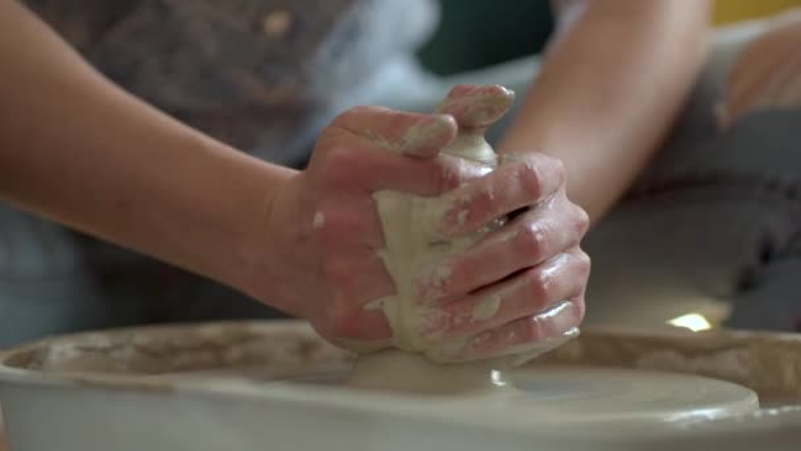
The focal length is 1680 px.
1. How long would the lump of wet clay be if I held it up to a ruler? Use centimeters.
roughly 16.5 centimetres
2. Measure the width of the lump of wet clay from the image. Use centimeters.
roughly 10.1 centimetres
3. Give the depth of the lump of wet clay relative to the camera. Use centimeters.
roughly 88.9 centimetres
